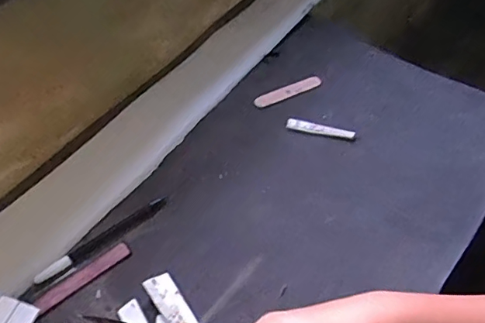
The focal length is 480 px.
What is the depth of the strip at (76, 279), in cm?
49.5
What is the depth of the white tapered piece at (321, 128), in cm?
58.1
